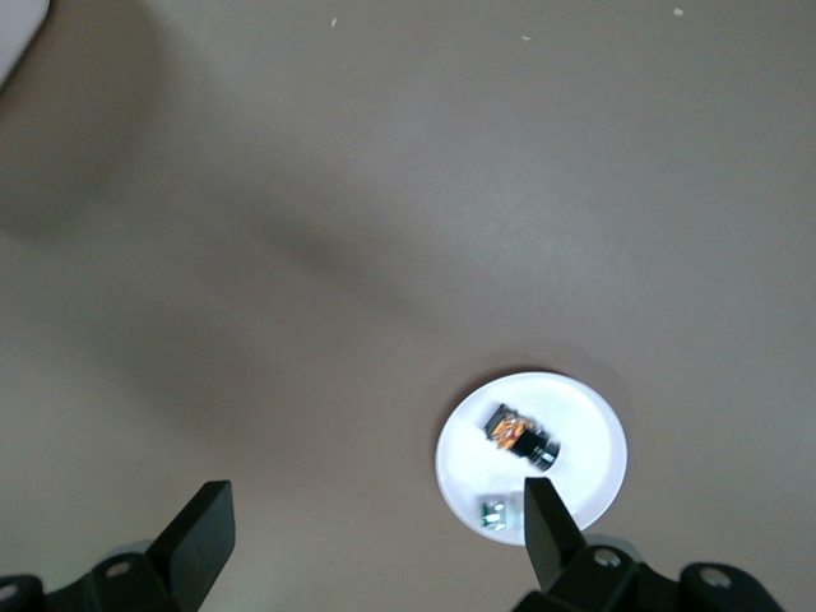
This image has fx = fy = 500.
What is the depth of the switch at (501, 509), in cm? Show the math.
Actual span ≈ 3.2 cm
Edge pixels: (501, 495), (501, 529)
Apparent span = 529 - 495 = 34 px
Distance from the camera = focal length · actual span / apparent span = 500 · 3.2 / 34 = 47.1 cm
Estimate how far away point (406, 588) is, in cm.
53.6
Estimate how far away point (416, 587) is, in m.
0.54
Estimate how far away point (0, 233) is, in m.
0.48
